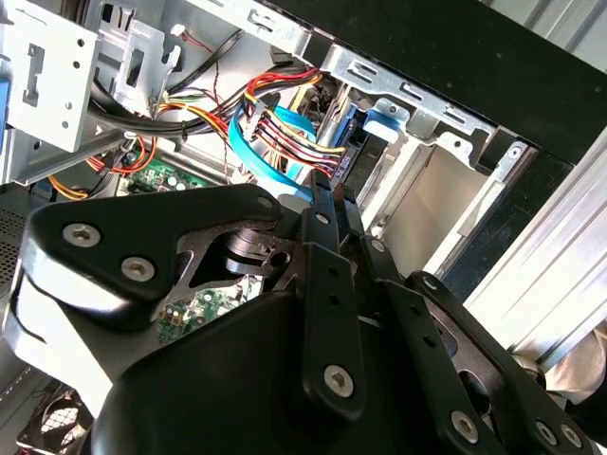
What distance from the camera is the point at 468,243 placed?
0.185 meters

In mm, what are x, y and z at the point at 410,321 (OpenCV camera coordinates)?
(26, 23, 90)

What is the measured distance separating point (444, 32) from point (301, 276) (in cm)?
12.0

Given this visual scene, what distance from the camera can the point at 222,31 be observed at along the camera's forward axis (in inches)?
12.18

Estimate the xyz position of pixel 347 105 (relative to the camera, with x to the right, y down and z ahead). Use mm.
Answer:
(24, -63, 196)

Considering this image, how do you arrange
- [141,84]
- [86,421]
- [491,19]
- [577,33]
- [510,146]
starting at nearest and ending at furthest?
[491,19], [510,146], [141,84], [577,33], [86,421]

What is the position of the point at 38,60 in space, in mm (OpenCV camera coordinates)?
(-124, -77, 174)

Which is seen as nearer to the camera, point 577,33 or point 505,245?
point 505,245

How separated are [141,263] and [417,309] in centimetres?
6.7

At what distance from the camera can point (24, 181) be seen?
8.37 inches

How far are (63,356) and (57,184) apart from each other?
0.945 ft

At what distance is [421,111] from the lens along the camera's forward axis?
18.0 centimetres

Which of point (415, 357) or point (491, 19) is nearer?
point (415, 357)

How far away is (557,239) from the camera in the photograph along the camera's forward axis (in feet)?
1.216

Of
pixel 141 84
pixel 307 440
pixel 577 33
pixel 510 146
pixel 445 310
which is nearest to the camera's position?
pixel 307 440

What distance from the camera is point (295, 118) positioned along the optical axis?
230mm

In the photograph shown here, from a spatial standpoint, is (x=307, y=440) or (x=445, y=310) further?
(x=445, y=310)

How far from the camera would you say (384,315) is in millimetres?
96

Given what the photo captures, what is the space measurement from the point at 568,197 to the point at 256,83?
321 mm

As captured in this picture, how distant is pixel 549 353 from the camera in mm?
427

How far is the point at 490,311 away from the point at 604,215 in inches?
5.64

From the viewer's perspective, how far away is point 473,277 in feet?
0.630

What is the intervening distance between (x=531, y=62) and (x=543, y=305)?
0.340m
